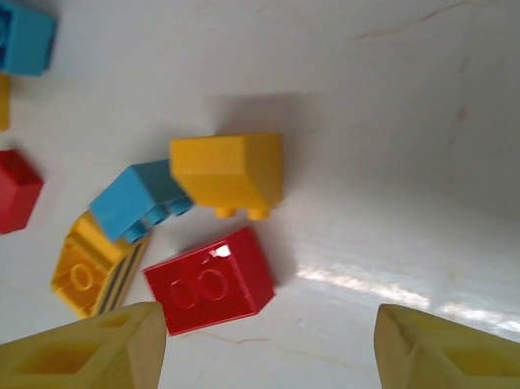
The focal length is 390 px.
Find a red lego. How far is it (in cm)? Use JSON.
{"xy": [210, 279], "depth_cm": 15.7}
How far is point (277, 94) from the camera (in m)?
0.155
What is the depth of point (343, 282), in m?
0.156
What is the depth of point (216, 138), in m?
0.134
